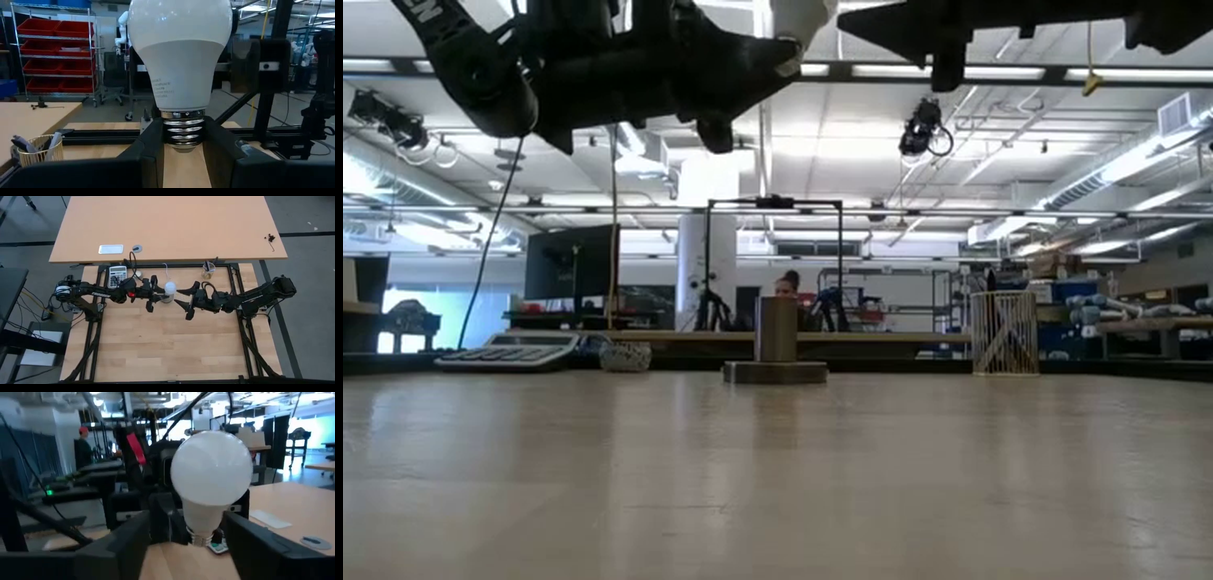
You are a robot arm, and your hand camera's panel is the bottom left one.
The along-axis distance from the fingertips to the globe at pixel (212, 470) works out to 0.5 inches.
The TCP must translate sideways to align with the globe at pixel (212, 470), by 0.7 inches to the right.
